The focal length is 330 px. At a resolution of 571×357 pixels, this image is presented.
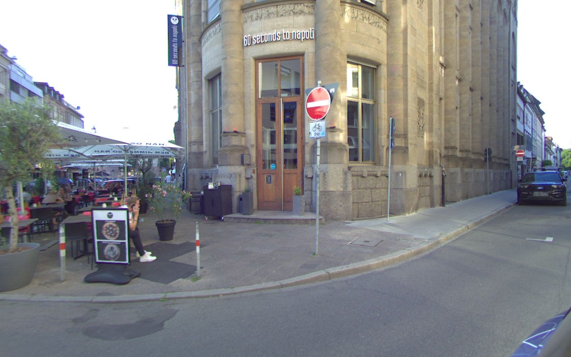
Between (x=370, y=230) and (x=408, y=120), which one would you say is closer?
(x=370, y=230)

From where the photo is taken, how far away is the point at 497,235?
28.4ft

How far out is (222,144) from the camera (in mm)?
11232

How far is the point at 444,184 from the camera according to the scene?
15.7 metres

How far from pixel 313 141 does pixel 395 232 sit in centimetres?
391

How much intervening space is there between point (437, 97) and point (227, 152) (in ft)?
32.8

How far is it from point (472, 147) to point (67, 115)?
76.1m

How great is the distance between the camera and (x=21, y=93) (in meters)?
48.4

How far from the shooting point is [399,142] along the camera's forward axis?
1246 cm

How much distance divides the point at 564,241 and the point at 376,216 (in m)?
4.82

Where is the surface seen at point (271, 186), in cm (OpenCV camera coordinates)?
(-49, 26, 1136)

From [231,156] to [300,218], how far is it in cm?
320

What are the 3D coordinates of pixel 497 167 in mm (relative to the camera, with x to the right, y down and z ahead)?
(17571, -917, 28502)

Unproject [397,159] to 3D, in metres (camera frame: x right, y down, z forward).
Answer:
(4.07, -0.67, 12.33)

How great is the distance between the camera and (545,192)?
57.0 ft

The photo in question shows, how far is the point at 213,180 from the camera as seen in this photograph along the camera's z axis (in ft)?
37.5

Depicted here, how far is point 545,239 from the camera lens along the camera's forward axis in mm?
8042

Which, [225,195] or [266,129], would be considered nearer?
[225,195]

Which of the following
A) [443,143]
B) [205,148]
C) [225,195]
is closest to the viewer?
[225,195]

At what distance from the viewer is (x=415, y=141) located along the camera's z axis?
511 inches

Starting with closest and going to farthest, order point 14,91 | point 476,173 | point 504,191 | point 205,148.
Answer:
1. point 205,148
2. point 476,173
3. point 504,191
4. point 14,91

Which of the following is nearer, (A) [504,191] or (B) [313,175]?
(B) [313,175]

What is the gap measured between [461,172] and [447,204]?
3.56 metres
